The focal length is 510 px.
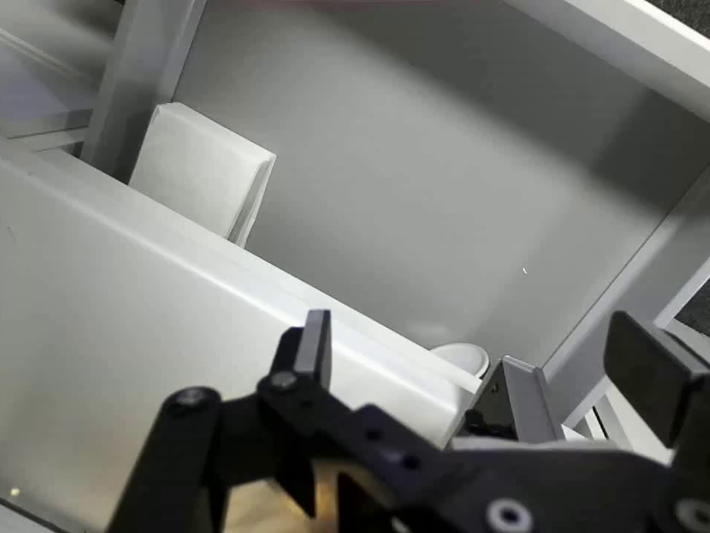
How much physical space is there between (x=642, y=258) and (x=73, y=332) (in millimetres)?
521

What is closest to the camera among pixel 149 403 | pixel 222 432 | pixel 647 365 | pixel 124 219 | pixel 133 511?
pixel 133 511

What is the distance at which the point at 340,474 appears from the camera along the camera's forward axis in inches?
3.57

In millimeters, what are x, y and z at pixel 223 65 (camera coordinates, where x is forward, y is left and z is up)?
(499, 128, 197)

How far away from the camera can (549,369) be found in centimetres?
56.2

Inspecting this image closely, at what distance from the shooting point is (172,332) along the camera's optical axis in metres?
0.378

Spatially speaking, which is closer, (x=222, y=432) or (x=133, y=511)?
(x=133, y=511)

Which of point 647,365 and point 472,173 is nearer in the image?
point 647,365

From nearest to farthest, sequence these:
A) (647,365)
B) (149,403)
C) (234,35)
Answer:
(647,365)
(149,403)
(234,35)

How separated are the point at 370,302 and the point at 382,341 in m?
0.137

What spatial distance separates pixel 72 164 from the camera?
0.443m

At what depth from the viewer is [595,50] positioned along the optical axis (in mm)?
434

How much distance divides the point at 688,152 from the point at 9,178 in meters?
0.566

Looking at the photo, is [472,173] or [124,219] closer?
[124,219]

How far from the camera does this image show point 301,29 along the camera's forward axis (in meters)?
0.477

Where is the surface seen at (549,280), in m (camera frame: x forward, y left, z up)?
(0.534, -0.207, -0.015)

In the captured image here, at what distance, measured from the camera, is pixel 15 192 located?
355 millimetres

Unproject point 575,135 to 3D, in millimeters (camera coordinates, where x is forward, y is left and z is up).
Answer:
(479, -211, 125)

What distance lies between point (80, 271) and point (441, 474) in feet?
1.182

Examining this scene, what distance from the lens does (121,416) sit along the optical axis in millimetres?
411

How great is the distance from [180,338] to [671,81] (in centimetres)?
42.1

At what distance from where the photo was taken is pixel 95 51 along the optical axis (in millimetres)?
681

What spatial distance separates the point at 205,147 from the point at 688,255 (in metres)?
0.463
